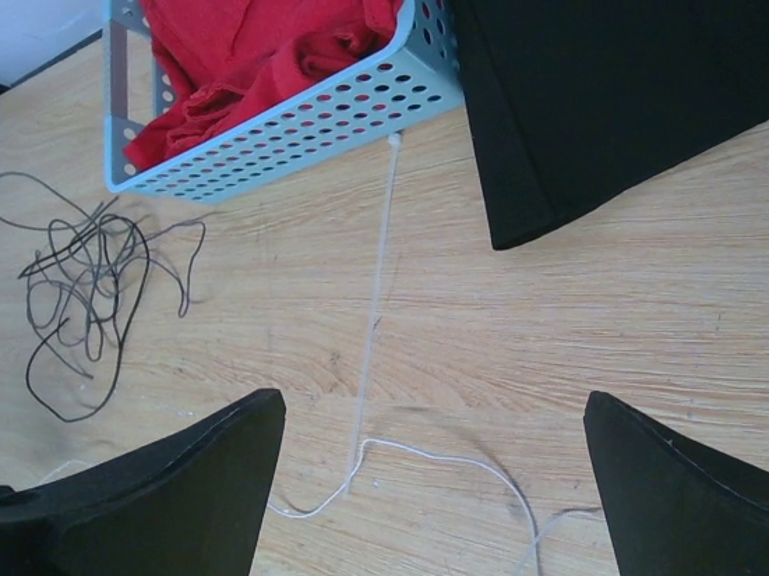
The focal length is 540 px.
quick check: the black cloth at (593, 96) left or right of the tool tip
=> right
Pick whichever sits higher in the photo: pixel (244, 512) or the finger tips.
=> The finger tips.
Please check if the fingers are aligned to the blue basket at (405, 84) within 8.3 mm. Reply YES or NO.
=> NO.
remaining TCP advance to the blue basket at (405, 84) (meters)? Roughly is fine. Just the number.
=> 0.22
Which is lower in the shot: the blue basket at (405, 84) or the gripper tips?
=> The gripper tips.
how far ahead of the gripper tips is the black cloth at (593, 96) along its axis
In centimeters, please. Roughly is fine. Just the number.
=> 18
